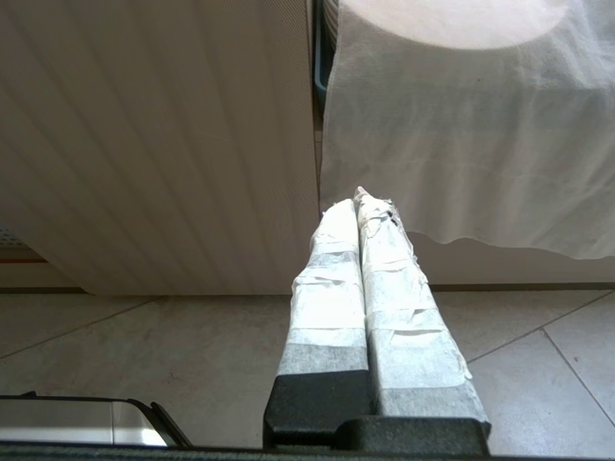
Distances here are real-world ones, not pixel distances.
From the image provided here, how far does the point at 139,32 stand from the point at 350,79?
0.16 meters

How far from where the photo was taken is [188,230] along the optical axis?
516 millimetres

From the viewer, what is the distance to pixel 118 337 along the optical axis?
2.323ft

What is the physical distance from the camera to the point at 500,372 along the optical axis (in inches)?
24.10

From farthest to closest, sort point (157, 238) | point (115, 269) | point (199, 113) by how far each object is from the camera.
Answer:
point (115, 269)
point (157, 238)
point (199, 113)

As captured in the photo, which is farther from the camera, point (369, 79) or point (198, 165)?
point (198, 165)

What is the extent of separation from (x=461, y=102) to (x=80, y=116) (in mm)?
325

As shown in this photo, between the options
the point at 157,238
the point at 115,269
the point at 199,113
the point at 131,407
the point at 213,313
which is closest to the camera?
the point at 199,113

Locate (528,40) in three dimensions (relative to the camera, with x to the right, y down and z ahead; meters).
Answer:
(0.180, -0.155, 0.324)

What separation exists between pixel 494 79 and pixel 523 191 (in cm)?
14.9

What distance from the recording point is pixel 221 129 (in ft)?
1.19

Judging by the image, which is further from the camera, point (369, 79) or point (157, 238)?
point (157, 238)

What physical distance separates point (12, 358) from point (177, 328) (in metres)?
0.28

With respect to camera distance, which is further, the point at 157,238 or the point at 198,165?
the point at 157,238

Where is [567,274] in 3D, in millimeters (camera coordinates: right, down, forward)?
(408, 70, 621)

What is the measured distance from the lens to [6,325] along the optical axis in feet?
2.40

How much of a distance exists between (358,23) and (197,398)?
57.5 centimetres

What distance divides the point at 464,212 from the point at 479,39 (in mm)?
199

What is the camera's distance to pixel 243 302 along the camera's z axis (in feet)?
2.37

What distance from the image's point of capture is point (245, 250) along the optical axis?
1.815 ft

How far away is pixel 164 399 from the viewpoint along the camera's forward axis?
648mm

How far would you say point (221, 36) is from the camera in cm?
28.7

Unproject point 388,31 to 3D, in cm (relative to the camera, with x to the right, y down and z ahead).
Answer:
(6.5, -16.2, 32.8)
